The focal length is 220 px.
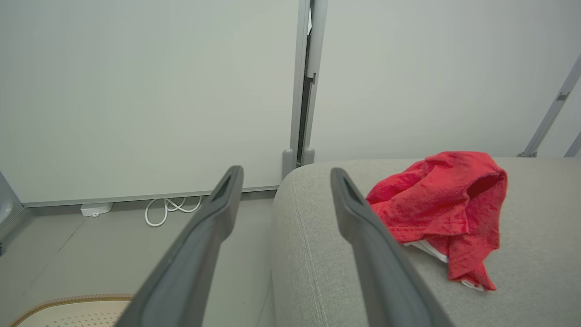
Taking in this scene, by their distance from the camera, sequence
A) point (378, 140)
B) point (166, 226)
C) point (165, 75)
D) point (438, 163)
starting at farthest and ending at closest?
point (378, 140) → point (166, 226) → point (165, 75) → point (438, 163)

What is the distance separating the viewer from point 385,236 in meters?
0.070

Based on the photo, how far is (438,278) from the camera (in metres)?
0.256

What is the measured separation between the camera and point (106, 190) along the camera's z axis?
0.748m

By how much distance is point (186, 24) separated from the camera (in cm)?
55.4

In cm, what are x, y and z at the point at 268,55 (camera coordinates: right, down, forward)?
(-5.8, -30.8, 63.0)

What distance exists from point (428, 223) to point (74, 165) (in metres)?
0.951

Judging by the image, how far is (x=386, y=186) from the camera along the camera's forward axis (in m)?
0.325

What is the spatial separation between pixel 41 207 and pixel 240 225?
2.558ft

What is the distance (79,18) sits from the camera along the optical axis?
0.502 m

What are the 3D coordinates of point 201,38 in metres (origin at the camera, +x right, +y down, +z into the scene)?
(-0.229, -0.328, 0.577)

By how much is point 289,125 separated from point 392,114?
376mm

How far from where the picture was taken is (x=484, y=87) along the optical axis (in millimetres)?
786

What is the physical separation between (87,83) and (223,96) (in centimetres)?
35.9

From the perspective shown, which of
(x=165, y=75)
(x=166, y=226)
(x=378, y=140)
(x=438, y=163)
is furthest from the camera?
(x=378, y=140)

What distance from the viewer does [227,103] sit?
0.677m

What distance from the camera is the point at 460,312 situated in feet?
0.733

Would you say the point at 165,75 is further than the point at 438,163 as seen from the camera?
Yes

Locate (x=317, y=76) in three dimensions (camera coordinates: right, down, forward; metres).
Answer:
(0.089, -0.267, 0.682)

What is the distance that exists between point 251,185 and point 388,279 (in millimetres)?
811

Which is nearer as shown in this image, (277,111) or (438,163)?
(438,163)

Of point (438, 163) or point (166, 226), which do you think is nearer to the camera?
point (438, 163)

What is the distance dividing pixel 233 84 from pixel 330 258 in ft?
1.809
